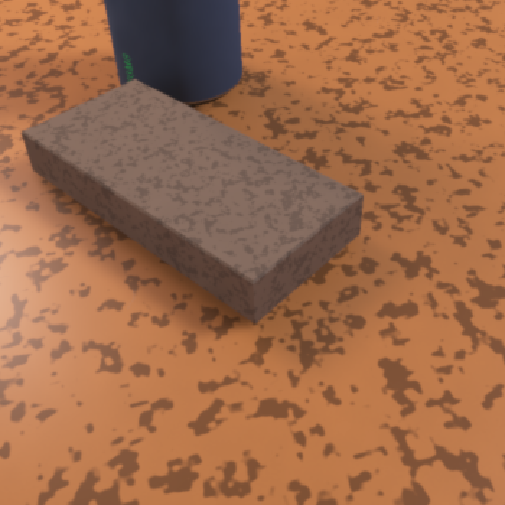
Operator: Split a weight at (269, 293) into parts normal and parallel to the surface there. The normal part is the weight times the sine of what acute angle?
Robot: 0°
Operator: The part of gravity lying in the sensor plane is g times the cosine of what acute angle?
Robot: 44°
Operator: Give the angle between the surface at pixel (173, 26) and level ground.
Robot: 90°
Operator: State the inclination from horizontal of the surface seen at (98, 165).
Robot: 0°
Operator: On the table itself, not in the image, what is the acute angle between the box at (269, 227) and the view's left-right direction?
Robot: 43°
